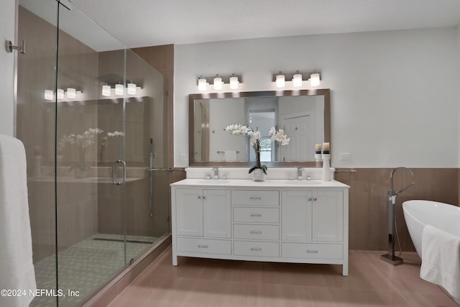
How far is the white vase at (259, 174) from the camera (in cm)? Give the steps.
Opposite edges: (250, 174), (266, 174)
Real span ≈ 17.2 cm
Apparent span = 266 - 250 = 16 px
Focal length ≈ 240 px
Depth = focal length * real span / apparent span = 240 * 17.2 / 16 = 258.0 cm
